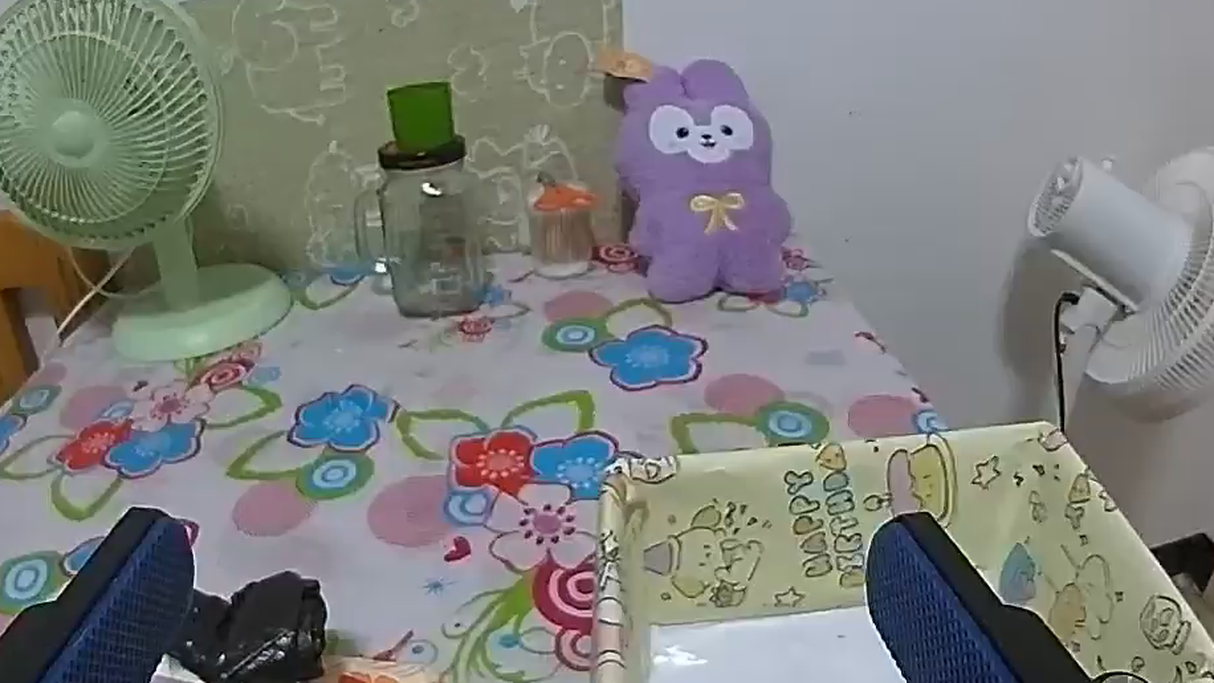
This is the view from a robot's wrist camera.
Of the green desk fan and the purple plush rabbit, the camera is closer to the green desk fan.
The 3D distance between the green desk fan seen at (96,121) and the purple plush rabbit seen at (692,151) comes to 46.8cm.
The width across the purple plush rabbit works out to 11.9cm.
